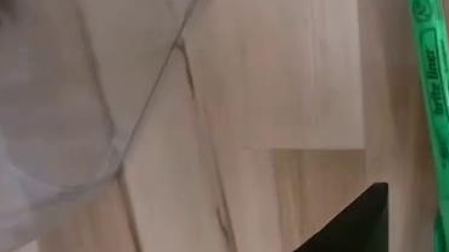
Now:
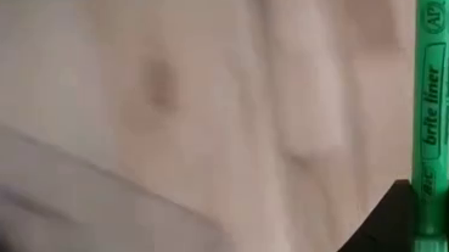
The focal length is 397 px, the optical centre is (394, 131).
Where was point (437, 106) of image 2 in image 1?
moved
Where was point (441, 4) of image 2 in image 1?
moved
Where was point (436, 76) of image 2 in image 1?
moved
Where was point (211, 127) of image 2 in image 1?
out of view
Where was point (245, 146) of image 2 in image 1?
out of view
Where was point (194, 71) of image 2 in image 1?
out of view
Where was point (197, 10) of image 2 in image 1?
out of view
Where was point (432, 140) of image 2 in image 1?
moved
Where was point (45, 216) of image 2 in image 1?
out of view
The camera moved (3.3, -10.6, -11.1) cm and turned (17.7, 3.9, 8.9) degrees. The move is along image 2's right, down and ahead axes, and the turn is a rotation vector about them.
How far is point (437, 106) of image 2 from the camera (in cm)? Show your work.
Match in image 1: it moved, so can't triangulate
Depth ≈ 9.4 cm
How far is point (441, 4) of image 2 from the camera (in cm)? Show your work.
Match in image 1: it moved, so can't triangulate
Depth ≈ 8.9 cm
